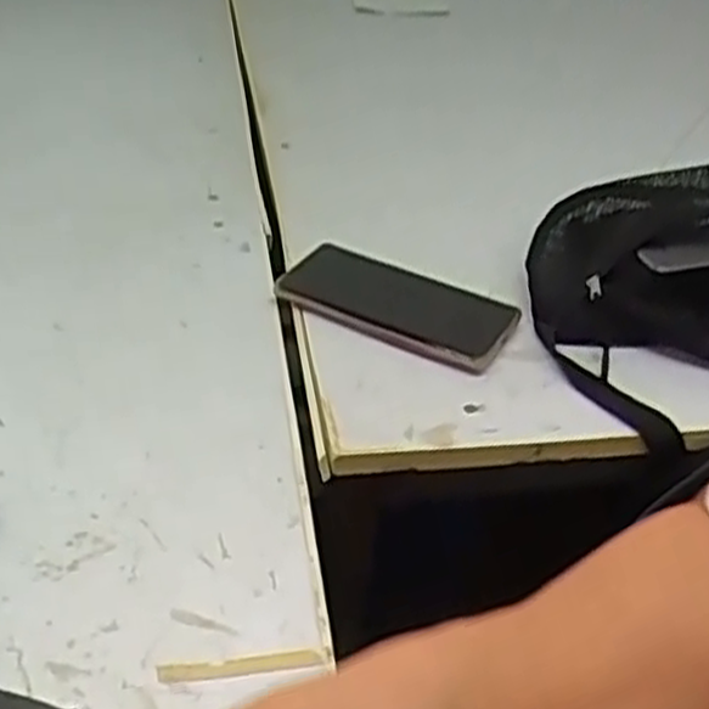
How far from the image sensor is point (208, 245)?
0.729 metres

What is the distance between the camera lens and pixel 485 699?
233mm

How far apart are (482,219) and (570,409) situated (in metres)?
0.540

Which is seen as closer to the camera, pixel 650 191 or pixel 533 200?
pixel 650 191

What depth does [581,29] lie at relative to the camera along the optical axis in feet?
3.991

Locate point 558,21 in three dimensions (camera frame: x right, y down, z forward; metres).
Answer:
(0.248, -0.402, 1.180)

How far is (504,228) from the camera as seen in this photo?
1146 mm

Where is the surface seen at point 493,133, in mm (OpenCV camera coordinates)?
(156, -248, 1094)

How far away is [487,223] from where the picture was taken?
1.120 meters

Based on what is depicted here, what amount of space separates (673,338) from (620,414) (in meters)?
0.094

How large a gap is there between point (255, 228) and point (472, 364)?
0.744 feet

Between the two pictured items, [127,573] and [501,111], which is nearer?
[127,573]

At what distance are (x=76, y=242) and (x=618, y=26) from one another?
818 millimetres

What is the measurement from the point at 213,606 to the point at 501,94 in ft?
2.669

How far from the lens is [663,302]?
25.92 inches

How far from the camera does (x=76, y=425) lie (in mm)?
574

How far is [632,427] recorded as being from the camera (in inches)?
23.47

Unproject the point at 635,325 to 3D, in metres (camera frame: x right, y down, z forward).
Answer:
(0.192, -0.020, 0.653)

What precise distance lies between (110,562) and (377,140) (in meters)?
0.573

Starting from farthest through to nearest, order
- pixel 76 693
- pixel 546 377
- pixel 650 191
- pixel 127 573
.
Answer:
pixel 650 191
pixel 546 377
pixel 127 573
pixel 76 693

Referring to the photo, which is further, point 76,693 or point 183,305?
point 183,305

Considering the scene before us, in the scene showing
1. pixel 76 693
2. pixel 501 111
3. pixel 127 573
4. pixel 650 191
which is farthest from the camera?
pixel 501 111

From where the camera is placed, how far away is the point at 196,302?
26.80 inches
